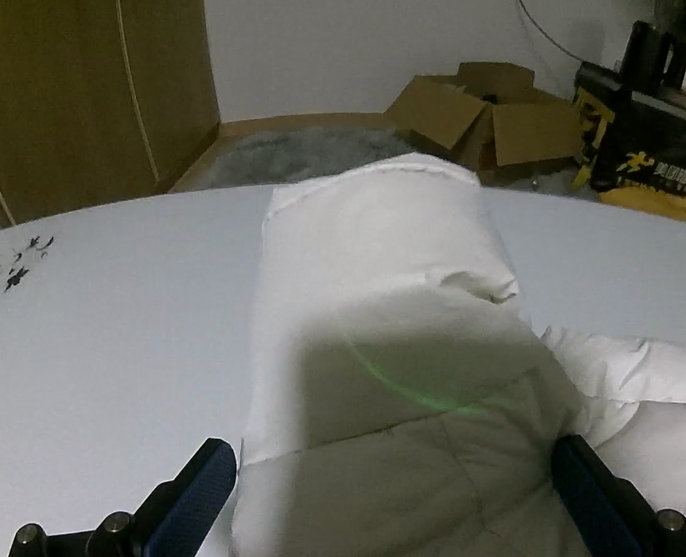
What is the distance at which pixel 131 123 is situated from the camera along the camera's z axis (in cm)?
99.2

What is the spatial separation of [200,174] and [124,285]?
112.6 centimetres

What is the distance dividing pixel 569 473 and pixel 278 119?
1.71 meters

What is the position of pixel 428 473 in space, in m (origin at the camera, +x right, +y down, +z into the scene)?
(0.024, 0.057, 0.098)

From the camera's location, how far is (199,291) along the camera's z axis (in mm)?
284

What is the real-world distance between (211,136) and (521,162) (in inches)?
48.69

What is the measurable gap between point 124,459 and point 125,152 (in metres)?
1.09

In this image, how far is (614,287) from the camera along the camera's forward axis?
214mm

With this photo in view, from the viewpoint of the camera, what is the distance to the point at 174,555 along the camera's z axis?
2.56 inches

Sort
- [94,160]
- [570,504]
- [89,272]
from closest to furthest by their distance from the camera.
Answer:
[570,504] < [89,272] < [94,160]

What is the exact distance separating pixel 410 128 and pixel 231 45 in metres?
0.92

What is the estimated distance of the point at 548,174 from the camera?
3.804 ft

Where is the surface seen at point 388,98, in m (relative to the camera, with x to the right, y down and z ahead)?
(0.167, -0.783, 1.501)

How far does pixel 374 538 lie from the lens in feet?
0.28

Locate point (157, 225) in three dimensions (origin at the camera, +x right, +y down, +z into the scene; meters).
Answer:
(-0.192, -0.060, 0.356)

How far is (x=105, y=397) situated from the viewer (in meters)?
0.22

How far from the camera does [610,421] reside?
0.12 m

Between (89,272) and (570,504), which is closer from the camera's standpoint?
(570,504)

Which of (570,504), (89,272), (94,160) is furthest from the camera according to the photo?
(94,160)

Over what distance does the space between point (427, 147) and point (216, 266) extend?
1058 millimetres

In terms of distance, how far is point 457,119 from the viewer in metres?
0.97

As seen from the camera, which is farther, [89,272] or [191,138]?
[191,138]

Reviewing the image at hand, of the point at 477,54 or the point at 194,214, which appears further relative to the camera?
the point at 477,54
